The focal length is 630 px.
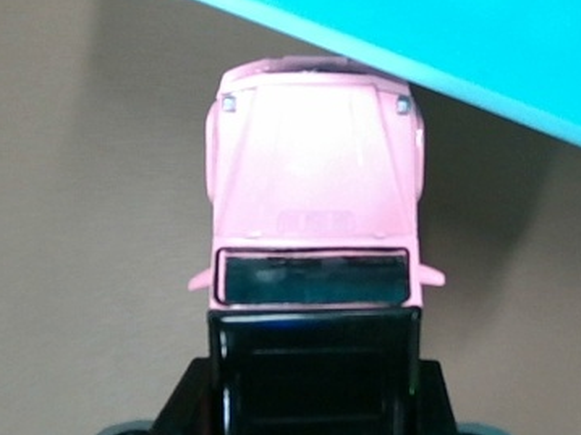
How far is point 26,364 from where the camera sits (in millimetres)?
305

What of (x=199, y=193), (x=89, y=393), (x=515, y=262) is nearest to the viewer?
(x=515, y=262)

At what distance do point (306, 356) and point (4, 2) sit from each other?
0.22 meters

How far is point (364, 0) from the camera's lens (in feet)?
0.76

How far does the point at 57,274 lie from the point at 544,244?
212 mm

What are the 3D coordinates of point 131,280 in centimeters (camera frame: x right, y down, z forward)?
(-6.9, 2.7, 28.7)

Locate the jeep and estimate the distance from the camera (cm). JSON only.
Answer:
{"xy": [314, 178], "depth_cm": 15.1}

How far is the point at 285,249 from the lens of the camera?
0.15 meters

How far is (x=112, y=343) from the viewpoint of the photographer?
295 mm

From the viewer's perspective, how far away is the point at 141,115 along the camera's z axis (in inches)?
10.69

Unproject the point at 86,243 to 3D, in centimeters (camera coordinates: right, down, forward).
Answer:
(-8.9, 1.1, 28.8)

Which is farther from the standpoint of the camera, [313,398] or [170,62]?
[170,62]

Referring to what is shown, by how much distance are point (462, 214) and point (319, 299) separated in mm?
129

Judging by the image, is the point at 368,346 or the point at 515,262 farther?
the point at 515,262

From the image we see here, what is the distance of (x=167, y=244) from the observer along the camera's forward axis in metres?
0.28

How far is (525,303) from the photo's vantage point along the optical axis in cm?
25.5

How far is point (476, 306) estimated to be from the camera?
10.19 inches

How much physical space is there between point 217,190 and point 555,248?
0.522 ft
